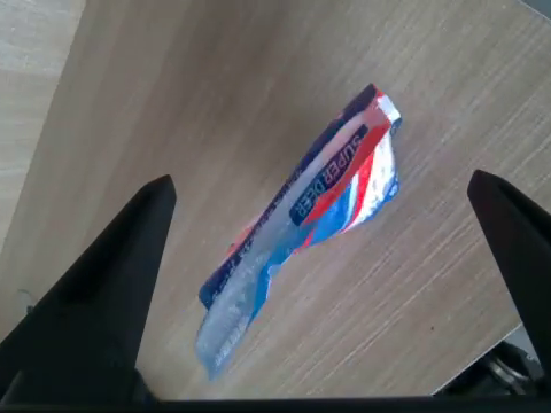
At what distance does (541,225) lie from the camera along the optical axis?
8.7cm

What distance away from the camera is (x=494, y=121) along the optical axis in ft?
0.839

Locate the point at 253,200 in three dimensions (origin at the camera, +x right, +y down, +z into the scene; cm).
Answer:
(-2.0, -0.6, 34.6)

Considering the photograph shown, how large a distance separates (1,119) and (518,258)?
0.477m

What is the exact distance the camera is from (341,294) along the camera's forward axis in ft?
1.053

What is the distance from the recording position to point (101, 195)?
43.7 centimetres

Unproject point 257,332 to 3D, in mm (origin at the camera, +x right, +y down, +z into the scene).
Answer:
(-16, 121, 363)

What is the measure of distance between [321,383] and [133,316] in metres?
0.296

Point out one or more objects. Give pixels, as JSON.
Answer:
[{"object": "pouch", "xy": [313, 218]}]

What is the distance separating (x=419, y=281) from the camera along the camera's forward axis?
29.2 cm

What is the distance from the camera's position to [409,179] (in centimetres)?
28.4

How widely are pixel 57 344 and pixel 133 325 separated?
2.2cm

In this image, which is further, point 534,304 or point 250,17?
point 250,17

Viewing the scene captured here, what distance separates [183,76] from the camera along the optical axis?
0.362 meters

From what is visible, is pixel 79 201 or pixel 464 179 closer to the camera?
pixel 464 179

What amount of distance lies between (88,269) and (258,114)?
0.267 m

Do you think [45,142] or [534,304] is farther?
[45,142]

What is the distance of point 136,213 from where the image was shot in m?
0.100
